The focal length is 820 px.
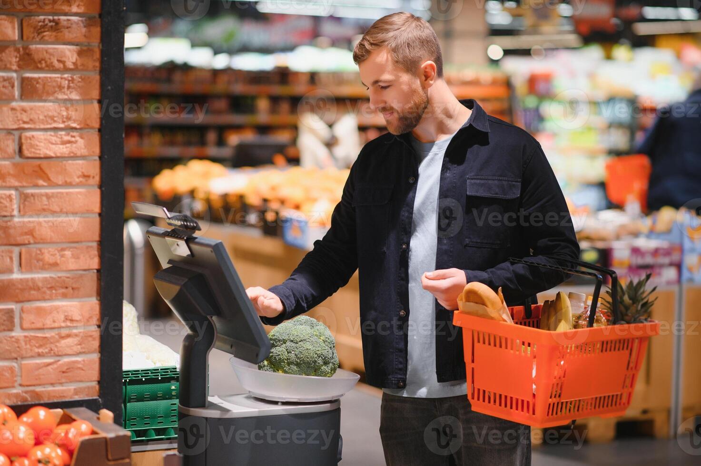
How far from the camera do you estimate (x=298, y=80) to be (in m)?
11.3

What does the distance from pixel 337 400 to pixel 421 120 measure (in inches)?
30.0

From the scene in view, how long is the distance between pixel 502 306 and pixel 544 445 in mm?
2843

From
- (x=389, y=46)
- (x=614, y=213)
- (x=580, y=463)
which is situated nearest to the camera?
(x=389, y=46)

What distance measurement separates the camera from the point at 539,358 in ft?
5.67

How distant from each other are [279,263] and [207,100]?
5.80 meters

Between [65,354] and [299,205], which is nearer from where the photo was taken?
[65,354]

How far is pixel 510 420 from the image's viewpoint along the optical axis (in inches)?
73.9

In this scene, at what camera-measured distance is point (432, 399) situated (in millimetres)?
2148

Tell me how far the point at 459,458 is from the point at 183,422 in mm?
749

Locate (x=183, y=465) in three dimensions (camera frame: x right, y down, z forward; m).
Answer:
(-0.39, 0.54, 1.90)

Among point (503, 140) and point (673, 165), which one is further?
point (673, 165)

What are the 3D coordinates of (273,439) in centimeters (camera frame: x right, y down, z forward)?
(-18, 47, 186)

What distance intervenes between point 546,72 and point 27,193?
28.2 ft

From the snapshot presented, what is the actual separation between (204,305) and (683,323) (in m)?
3.66

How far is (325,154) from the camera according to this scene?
7.79m

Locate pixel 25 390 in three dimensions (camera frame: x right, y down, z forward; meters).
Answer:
(-0.83, 0.40, 2.08)

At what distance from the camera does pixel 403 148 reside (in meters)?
2.24

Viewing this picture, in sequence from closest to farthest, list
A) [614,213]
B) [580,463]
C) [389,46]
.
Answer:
1. [389,46]
2. [580,463]
3. [614,213]

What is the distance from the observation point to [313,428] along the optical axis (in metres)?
1.90

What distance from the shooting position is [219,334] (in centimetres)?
186

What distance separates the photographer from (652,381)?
181 inches
